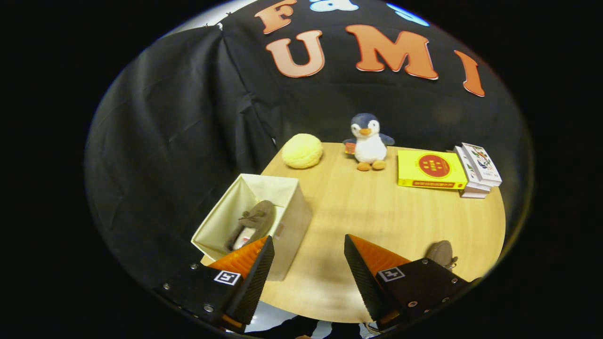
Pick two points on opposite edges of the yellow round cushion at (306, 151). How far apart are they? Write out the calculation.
Real size ≈ 16.0 cm
Edge pixels: (282, 151), (322, 151)
Apparent size = 322 - 282 = 40 px
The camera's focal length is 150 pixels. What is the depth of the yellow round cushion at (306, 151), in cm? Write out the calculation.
Distance from the camera = focal length * real size / apparent size = 150 * 16.0 / 40 = 60.0 cm
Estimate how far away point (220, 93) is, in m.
0.708
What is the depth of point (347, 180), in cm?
53.4
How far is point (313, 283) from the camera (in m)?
0.299
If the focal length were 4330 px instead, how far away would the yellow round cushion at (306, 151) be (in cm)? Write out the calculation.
Distance from the camera = focal length * real size / apparent size = 4330 * 16.0 / 40 = 1732.0 cm
